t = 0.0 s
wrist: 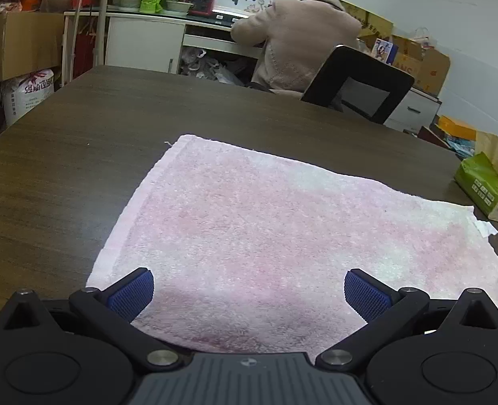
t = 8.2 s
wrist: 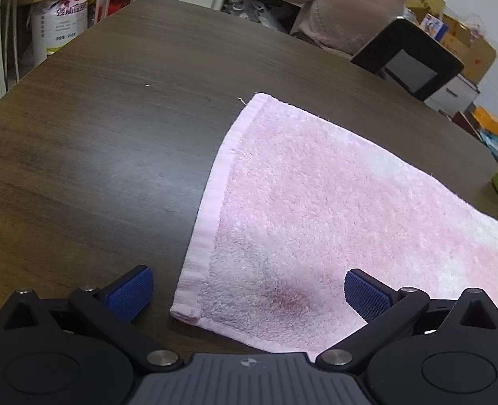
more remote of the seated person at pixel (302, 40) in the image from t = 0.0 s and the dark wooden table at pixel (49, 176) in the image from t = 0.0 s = the seated person
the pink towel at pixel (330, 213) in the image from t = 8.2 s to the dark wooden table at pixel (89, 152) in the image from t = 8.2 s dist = 19.0 centimetres
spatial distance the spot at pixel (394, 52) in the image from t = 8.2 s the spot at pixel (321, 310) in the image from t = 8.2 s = 92.1 centimetres
